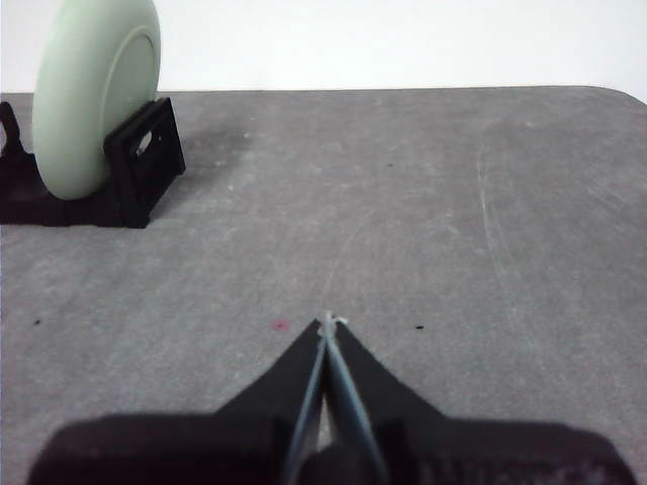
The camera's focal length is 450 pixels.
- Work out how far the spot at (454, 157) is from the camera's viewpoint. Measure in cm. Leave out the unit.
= 49.8
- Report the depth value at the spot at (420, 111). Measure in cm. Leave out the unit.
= 62.2
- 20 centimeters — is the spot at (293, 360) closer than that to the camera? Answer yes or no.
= Yes
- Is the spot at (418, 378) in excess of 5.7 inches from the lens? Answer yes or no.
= Yes
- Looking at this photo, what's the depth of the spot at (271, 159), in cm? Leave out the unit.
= 50.4
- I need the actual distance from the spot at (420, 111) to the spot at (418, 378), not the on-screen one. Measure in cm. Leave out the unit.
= 45.1
